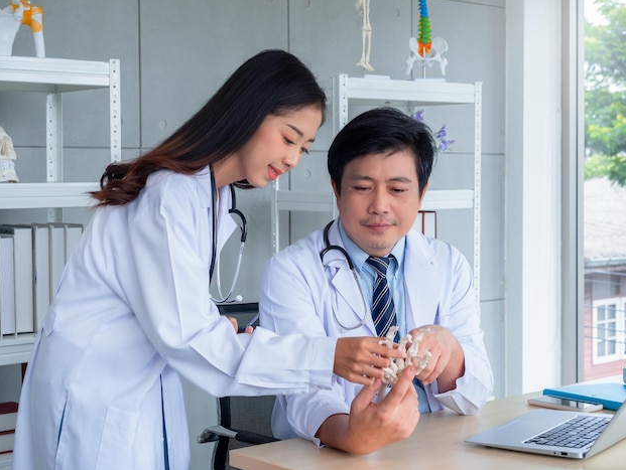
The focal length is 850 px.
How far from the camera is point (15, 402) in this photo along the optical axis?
2.62 m

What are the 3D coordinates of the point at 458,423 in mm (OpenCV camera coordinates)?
(292, 380, 1722)

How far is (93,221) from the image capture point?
1.61m

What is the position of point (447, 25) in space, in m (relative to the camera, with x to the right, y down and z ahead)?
(0.58, -0.90, 3.68)

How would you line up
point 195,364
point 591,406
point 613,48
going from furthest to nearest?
point 613,48 → point 591,406 → point 195,364

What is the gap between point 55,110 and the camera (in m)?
2.67

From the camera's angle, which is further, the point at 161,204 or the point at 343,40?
the point at 343,40

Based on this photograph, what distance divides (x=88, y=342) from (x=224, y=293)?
4.83 feet

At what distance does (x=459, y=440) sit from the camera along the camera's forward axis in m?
1.58

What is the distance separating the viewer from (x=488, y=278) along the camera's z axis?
388 centimetres

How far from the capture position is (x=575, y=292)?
3.91 m

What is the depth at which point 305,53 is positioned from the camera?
3.26 metres

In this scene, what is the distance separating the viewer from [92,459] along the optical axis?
1.59m

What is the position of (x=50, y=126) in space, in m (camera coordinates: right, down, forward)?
(-0.82, -0.34, 2.67)

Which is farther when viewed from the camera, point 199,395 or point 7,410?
point 199,395

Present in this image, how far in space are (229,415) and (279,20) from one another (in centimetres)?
164

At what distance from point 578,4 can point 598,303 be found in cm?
135

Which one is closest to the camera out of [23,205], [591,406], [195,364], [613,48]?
[195,364]

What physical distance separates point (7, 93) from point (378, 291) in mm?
1409

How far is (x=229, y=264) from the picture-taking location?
311 cm

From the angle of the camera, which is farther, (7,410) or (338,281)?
(7,410)

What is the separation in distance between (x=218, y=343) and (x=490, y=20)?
9.18 feet

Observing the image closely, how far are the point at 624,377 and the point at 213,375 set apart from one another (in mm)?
1057
